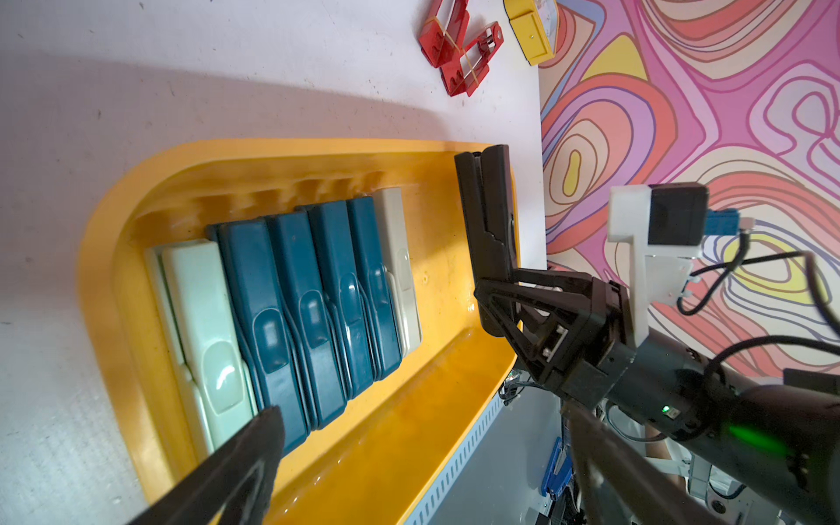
gap fingertips the yellow storage box @ (365, 465):
18.6 cm
